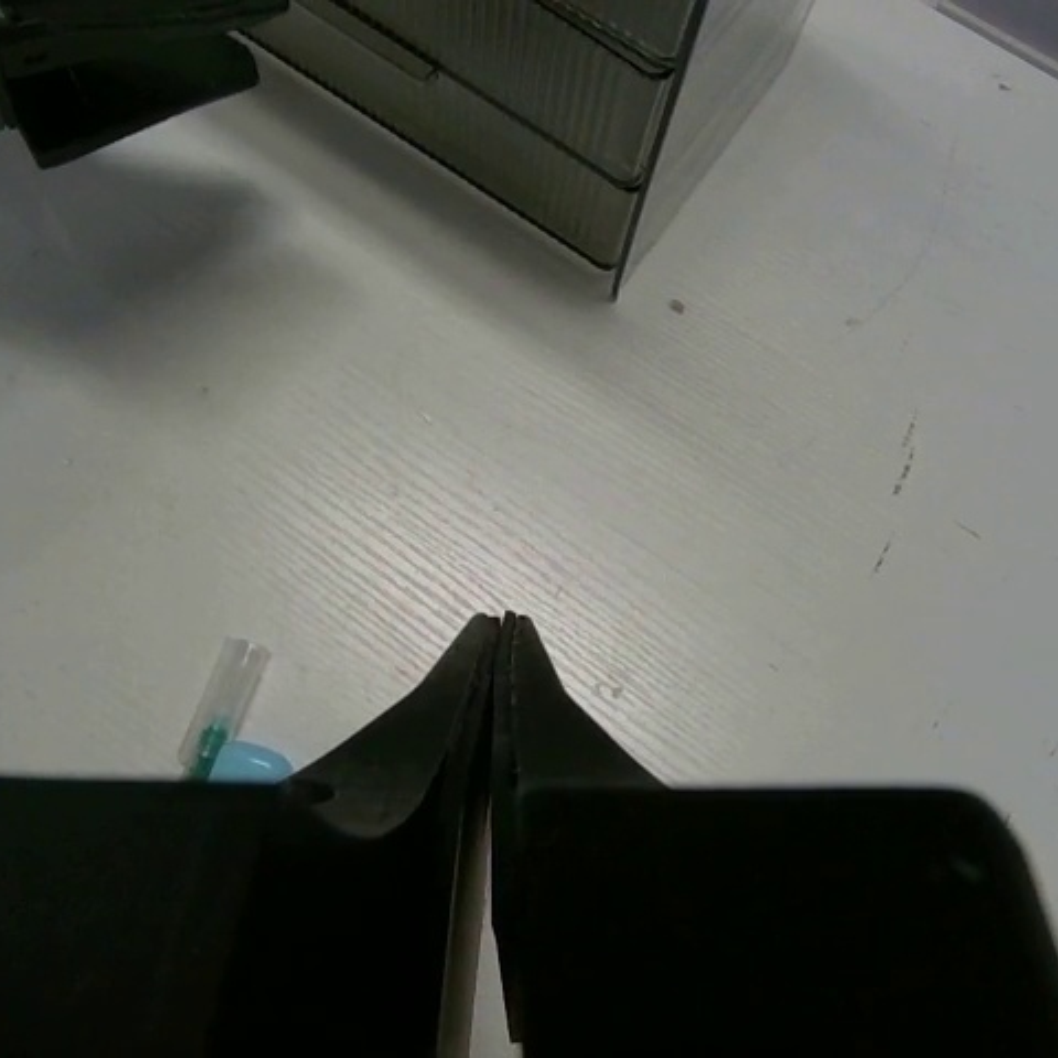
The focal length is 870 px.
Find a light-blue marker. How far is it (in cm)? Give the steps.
Position in the image: (245, 763)
Opposite edges: (217, 759), (290, 763)
Size in the image = sqrt((290 - 217)^2 + (763 - 759)^2) = 73 px
Physical size ≈ 2.2 cm
Depth = focal length * physical size / size in the image = 870 * 2.2 / 73 = 26.2 cm
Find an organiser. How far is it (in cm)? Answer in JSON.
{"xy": [516, 89], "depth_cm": 28.0}
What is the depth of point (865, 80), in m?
0.395
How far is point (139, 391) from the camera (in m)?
0.320
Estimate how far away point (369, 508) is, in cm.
31.4
